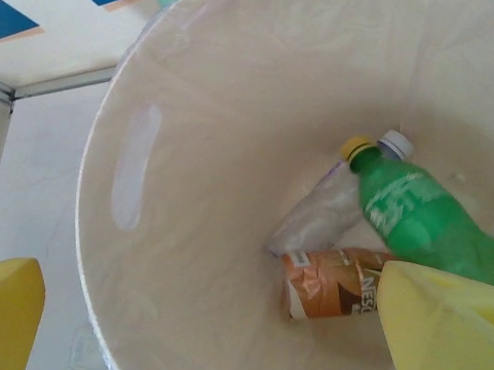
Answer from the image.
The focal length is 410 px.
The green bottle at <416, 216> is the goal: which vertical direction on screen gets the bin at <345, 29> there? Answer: Down
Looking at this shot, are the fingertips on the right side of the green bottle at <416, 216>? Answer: No
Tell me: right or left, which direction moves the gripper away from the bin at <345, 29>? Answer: Left
